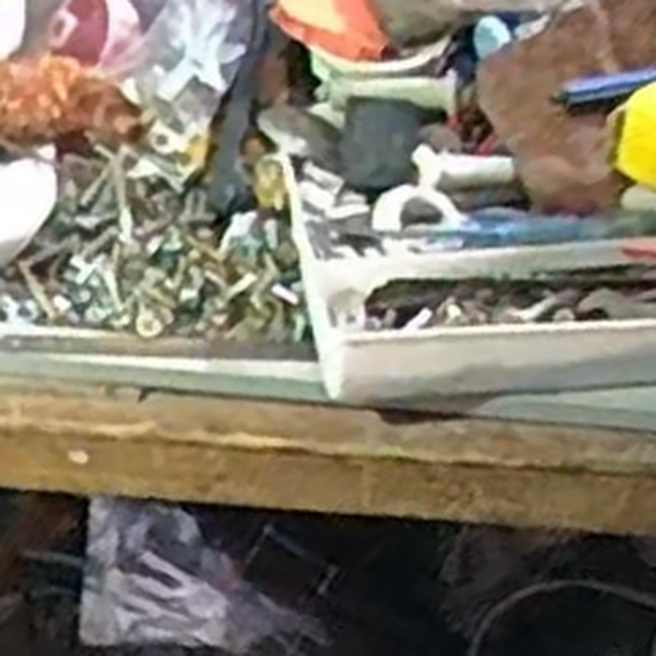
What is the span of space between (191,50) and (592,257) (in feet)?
0.555

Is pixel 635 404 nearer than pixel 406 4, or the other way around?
pixel 635 404

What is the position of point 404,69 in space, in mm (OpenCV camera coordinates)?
(29, -96, 585)

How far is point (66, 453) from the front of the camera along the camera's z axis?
522 millimetres

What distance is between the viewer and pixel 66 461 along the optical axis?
1.718 ft

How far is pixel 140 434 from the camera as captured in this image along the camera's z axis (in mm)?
516

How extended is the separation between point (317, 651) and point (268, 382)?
1.140ft

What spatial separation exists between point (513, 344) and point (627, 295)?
47 millimetres

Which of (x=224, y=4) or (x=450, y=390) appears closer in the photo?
(x=450, y=390)

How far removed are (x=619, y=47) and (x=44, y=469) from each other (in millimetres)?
261

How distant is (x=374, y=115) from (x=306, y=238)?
65mm

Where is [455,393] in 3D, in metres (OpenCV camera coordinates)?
(0.042, 0.022, 0.507)

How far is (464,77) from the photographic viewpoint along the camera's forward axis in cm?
58.7

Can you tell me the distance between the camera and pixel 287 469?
1.690 feet

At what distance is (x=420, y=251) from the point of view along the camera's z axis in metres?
0.531

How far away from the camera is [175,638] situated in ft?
2.567

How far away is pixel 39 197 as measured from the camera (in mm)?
556

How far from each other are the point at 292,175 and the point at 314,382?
3.60 inches

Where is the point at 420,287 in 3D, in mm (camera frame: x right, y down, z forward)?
(32, -14, 525)

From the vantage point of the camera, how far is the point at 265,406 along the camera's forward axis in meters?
0.516
